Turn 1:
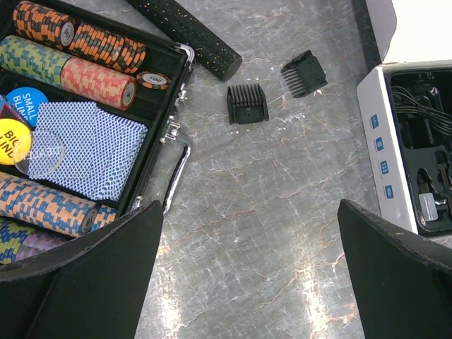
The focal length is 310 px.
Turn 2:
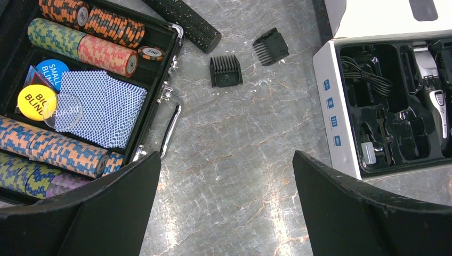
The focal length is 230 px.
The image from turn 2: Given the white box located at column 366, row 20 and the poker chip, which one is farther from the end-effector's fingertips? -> white box
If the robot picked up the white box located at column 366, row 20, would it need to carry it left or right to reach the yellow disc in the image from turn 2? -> left
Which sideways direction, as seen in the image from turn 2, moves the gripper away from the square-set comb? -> left
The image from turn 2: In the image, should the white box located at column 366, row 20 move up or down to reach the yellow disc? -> down
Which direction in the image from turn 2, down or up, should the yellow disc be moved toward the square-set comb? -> up
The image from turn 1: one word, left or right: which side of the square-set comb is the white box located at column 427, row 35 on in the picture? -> right
